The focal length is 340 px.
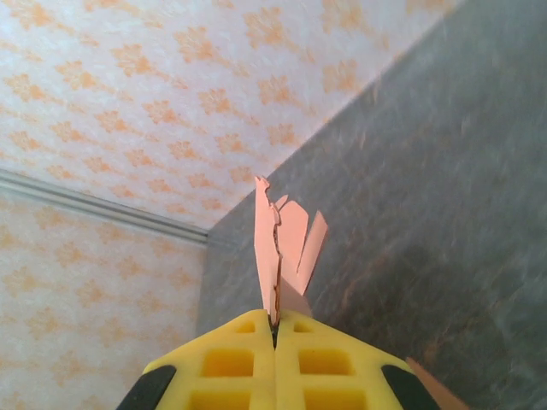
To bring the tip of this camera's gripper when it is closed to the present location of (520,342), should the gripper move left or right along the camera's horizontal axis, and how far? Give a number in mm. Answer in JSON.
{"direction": "right", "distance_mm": 167}

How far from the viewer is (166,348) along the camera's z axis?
0.73 m

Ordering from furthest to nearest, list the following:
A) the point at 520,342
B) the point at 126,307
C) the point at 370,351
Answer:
the point at 126,307 > the point at 520,342 > the point at 370,351

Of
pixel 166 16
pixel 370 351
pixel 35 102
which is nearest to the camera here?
pixel 370 351

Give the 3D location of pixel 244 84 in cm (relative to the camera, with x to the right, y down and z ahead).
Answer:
(-4.6, -17.0, 48.1)

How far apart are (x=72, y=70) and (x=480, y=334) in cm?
57.3

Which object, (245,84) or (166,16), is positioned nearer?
(166,16)

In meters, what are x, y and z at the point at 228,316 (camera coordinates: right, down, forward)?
(-0.088, 0.208, 0.607)

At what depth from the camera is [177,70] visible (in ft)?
1.53

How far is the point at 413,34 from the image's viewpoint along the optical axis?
40.5 cm

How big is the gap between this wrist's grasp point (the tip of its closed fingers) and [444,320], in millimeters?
237

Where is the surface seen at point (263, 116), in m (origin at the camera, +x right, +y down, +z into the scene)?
(-0.021, -0.137, 0.533)

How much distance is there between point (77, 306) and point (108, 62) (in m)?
0.49

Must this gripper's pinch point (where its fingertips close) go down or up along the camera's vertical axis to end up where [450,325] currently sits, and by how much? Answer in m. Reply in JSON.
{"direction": "down", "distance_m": 0.065}

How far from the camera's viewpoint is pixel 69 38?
42.9 centimetres

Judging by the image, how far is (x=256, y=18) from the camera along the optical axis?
0.40m

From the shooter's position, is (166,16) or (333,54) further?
(333,54)

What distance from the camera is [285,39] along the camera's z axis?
1.379 feet

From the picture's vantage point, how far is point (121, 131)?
57.8cm

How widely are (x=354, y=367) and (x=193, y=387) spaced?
1.21 inches

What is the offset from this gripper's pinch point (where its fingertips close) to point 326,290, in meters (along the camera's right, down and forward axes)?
(0.060, 0.073, 0.315)

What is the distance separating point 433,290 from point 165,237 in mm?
695

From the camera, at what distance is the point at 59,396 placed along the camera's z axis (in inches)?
23.63

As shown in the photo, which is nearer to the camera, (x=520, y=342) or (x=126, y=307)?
(x=520, y=342)

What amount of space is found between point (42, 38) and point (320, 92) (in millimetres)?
376

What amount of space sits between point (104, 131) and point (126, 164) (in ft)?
0.30

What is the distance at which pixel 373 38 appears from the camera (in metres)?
0.41
